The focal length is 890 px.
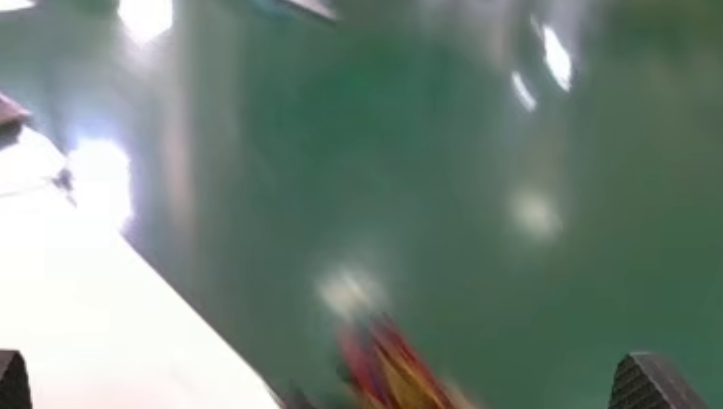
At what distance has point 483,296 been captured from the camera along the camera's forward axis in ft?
6.693

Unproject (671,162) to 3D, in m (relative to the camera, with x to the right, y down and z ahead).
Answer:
(0.837, -0.105, 2.556)

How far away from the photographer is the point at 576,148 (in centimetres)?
260.6

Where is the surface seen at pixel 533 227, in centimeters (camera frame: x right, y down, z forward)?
(42.3, 6.3, 228.2)

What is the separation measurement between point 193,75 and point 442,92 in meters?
0.821

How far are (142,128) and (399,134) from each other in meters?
0.778

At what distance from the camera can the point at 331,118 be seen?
108.29 inches

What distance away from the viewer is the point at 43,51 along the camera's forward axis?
10.343ft

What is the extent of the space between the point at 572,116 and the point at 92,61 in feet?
5.286

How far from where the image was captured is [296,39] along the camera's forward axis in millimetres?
3230

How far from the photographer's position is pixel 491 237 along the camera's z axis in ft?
7.336

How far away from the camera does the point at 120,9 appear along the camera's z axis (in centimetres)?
348.3

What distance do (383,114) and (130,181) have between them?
80.2 cm

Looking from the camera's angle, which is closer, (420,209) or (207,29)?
(420,209)

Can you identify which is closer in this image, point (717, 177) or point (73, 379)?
point (73, 379)

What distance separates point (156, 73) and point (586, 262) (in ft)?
5.224

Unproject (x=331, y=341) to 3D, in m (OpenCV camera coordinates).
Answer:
(-0.068, 0.297, 1.907)

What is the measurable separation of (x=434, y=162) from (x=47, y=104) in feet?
4.132

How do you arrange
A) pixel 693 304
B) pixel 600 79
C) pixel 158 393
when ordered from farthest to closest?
pixel 600 79, pixel 693 304, pixel 158 393

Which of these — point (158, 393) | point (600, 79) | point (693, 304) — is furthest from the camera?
point (600, 79)

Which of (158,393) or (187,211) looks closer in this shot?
(158,393)

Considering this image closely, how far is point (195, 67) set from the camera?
304.5cm

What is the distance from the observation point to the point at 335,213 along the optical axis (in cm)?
232.0
